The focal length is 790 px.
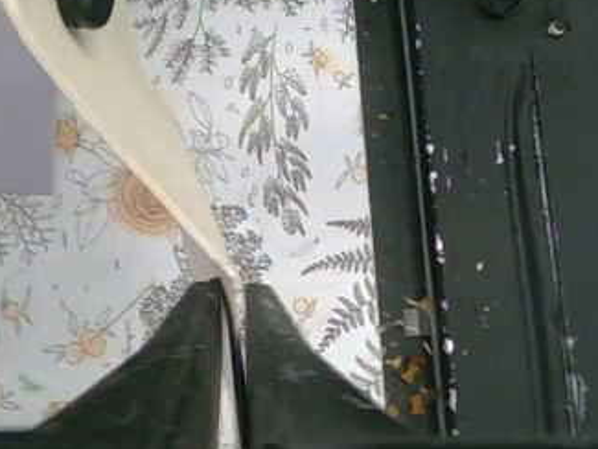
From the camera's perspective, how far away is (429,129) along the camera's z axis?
1.354ft

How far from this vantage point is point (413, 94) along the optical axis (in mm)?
426

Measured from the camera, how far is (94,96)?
11.4cm

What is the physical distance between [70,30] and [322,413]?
2.82 inches

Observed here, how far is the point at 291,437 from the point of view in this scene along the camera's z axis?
0.077m

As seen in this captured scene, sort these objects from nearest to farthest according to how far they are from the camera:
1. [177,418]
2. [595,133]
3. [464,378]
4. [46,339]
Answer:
[177,418], [46,339], [464,378], [595,133]

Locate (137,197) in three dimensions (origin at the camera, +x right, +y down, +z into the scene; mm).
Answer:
(-81, -13, 388)

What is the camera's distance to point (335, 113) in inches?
16.10

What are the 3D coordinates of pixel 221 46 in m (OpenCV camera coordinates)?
(-0.041, -0.092, 0.406)

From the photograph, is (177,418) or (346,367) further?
(346,367)

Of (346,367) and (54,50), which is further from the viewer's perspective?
(346,367)

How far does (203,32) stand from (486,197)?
0.169 metres

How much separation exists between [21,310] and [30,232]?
1.48 inches

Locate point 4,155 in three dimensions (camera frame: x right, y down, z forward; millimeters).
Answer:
(-145, -34, 378)

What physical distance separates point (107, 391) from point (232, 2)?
34.6cm

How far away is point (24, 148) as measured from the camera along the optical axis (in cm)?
38.0

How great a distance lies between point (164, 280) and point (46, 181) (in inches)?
2.99

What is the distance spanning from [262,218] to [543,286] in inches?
5.75

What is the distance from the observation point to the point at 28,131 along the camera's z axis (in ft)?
1.248

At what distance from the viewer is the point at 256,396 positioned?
0.297ft

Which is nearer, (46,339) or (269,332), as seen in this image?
(269,332)

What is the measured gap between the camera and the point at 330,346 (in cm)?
39.0

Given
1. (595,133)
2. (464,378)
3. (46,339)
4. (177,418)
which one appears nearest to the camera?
(177,418)
